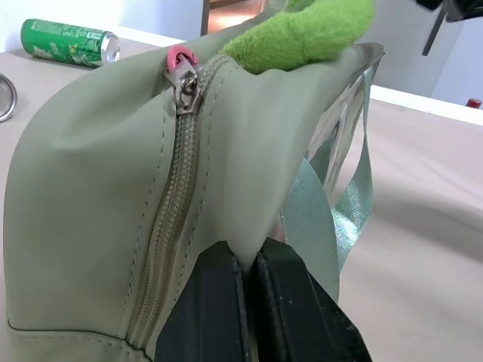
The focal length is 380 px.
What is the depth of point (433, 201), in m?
0.380
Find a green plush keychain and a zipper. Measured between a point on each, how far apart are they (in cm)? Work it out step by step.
Green plush keychain: at (309, 33), depth ≈ 10.8 cm
Zipper: at (190, 79), depth ≈ 10.5 cm
Difference across the image ≈ 3.7 cm
Depth difference = 10.8 − 10.5 = 0.3 cm
Total distance = √(difference across the image² + depth difference²) = √(3.7² + 0.3²) = 3.7 cm
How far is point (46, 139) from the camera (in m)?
0.111
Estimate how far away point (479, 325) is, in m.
0.256
